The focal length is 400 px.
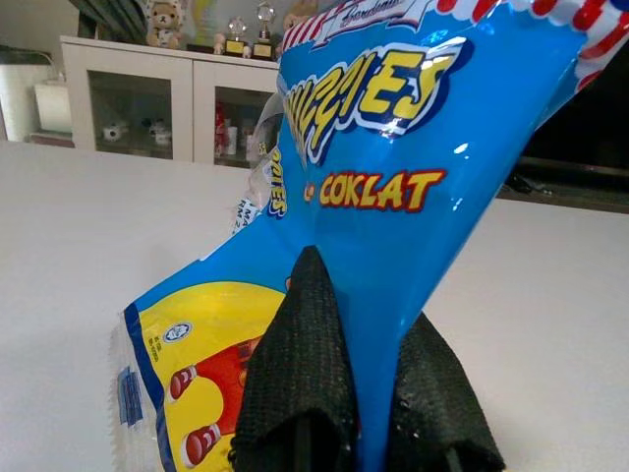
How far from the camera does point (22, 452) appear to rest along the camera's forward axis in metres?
0.185

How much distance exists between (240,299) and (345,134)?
63mm

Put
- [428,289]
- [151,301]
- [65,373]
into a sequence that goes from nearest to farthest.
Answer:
[428,289], [151,301], [65,373]

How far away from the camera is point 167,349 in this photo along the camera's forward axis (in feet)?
0.397

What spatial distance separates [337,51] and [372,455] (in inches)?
3.77

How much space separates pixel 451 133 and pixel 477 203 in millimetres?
13

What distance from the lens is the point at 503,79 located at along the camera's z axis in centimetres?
6.7

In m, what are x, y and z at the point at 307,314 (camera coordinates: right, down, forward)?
(-0.001, 0.014, 0.068)

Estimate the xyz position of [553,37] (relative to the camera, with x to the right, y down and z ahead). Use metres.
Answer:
(0.040, -0.032, 0.066)

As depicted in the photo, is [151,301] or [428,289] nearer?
[428,289]

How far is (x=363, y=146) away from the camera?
83mm

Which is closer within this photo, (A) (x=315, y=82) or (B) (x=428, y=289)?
(B) (x=428, y=289)

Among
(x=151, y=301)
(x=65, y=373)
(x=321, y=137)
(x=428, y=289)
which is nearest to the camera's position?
(x=428, y=289)

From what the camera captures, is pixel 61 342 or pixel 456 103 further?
pixel 61 342

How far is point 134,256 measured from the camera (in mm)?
375

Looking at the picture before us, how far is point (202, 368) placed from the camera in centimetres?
11.1

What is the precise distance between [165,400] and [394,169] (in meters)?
0.089

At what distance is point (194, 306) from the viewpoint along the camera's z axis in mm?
130

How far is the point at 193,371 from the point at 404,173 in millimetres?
81

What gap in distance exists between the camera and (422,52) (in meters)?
0.079

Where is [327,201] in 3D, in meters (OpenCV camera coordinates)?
(0.003, -0.007, 0.092)

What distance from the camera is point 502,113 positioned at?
65 mm
